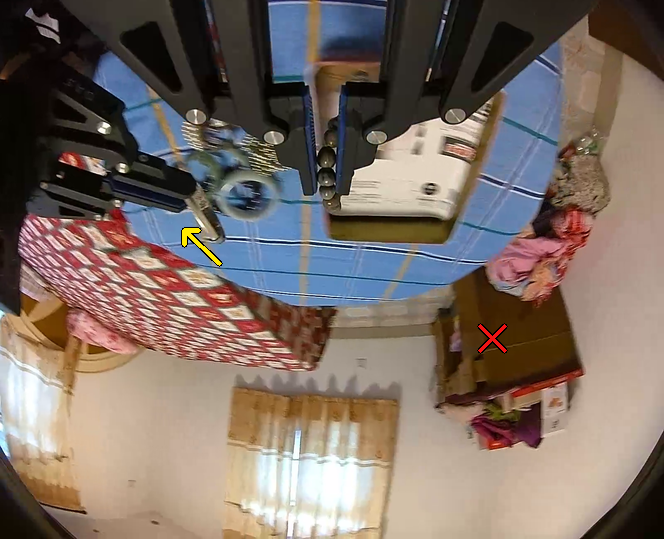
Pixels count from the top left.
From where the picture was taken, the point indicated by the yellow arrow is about 34.1 centimetres away.
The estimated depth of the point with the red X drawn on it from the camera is 94.4 centimetres.
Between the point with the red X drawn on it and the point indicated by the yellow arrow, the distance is 121.2 centimetres.
